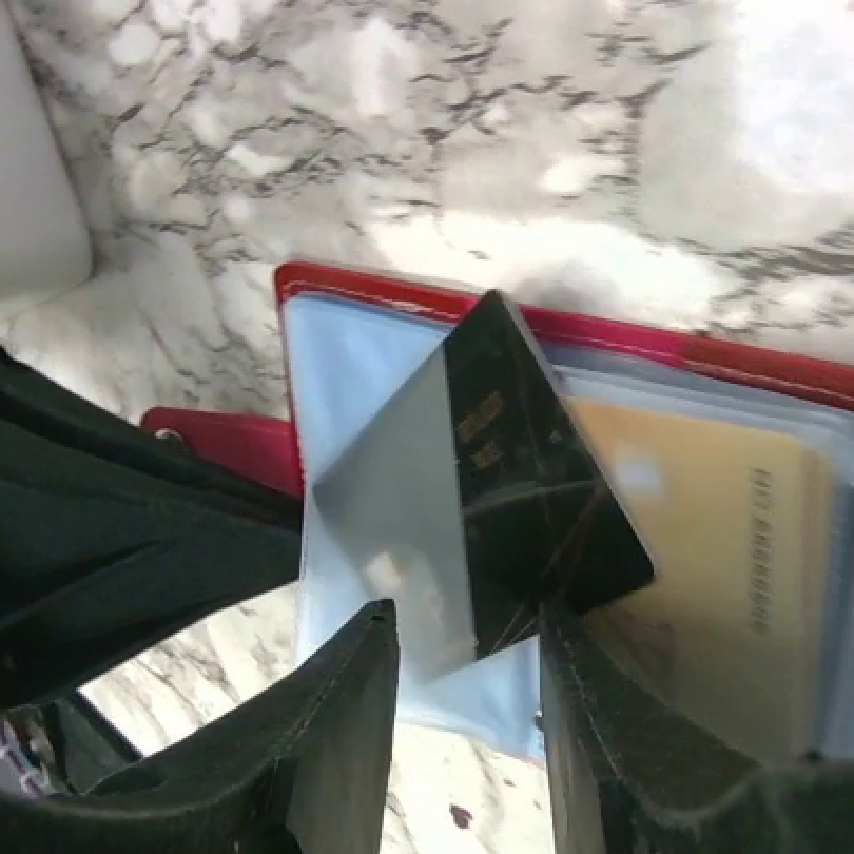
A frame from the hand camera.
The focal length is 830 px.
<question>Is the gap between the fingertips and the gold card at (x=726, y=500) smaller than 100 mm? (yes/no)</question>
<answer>Yes.</answer>
